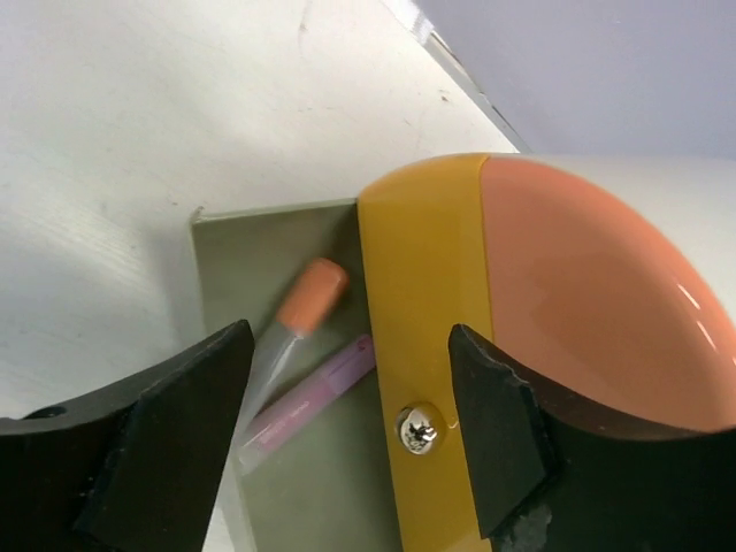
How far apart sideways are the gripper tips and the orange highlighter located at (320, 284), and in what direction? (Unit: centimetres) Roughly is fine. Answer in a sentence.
In the left-right direction, the orange highlighter located at (320, 284) is displaced from the claw by 2 centimetres left.
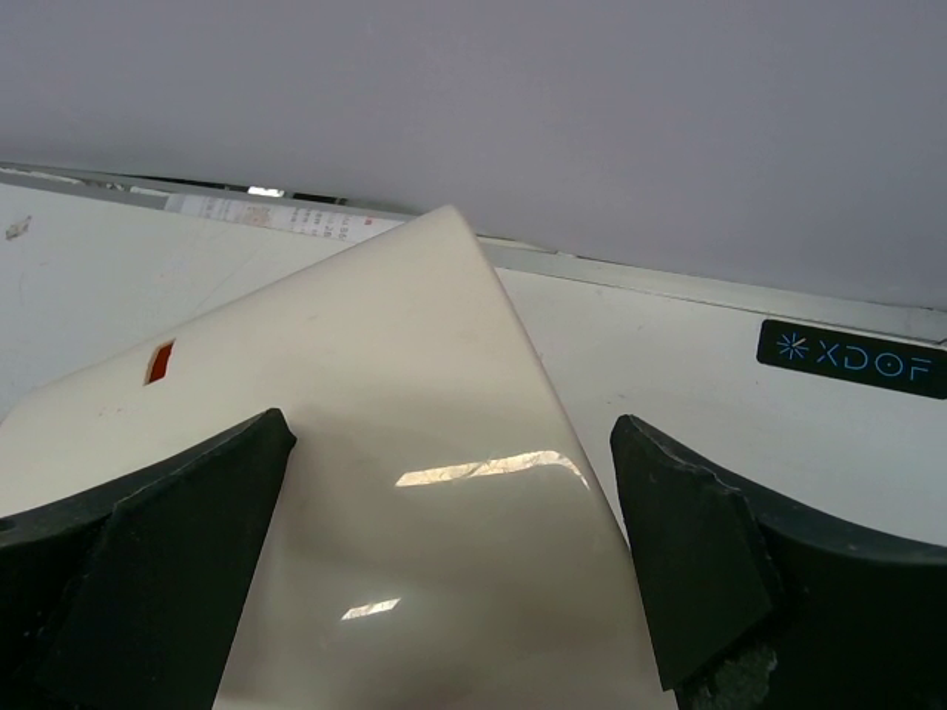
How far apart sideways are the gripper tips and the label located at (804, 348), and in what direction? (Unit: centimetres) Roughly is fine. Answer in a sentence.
In the left-right direction, the label located at (804, 348) is displaced from the claw by 23 centimetres right.
